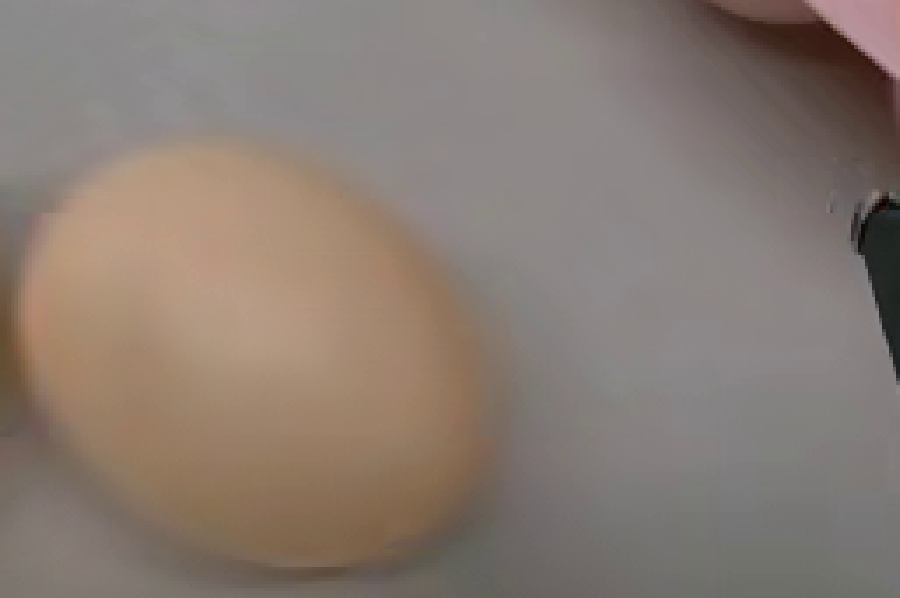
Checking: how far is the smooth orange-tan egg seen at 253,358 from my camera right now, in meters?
Depth: 0.122 meters.

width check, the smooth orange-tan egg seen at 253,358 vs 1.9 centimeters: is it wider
Yes

